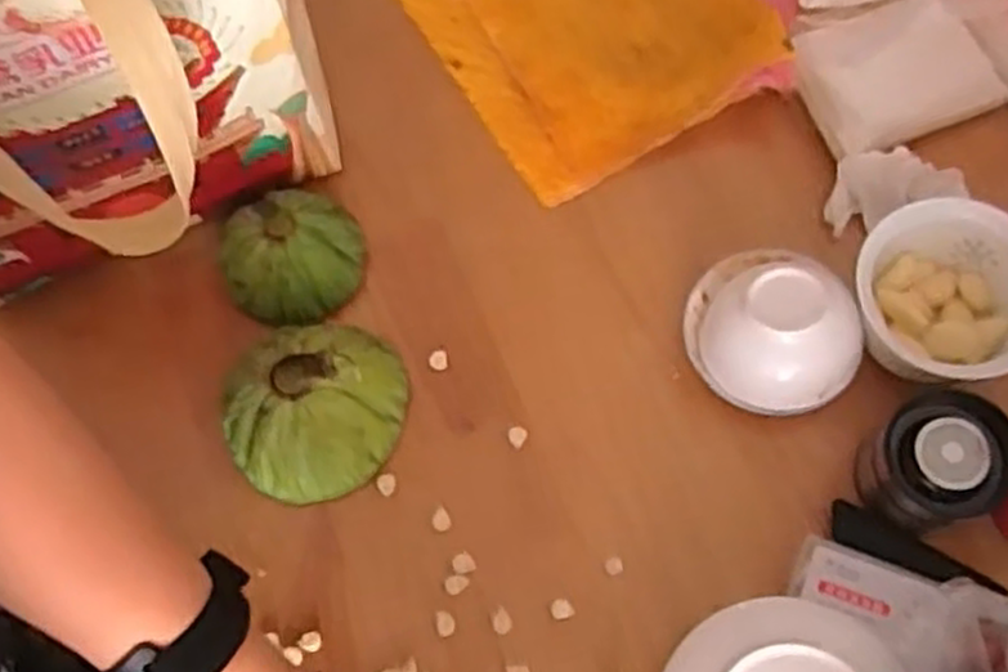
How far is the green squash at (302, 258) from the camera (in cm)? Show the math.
Edge pixels: (218, 258), (368, 258)
True size ~ 8.8 cm
Size in the image = 368 - 218 = 150 px
Focal length ~ 960 px
Depth = focal length * true size / size in the image = 960 * 8.8 / 150 = 56.3 cm
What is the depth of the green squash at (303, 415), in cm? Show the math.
Edge pixels: (220, 412), (408, 412)
True size ~ 10.3 cm
Size in the image = 408 - 220 = 188 px
Depth = focal length * true size / size in the image = 960 * 10.3 / 188 = 52.6 cm
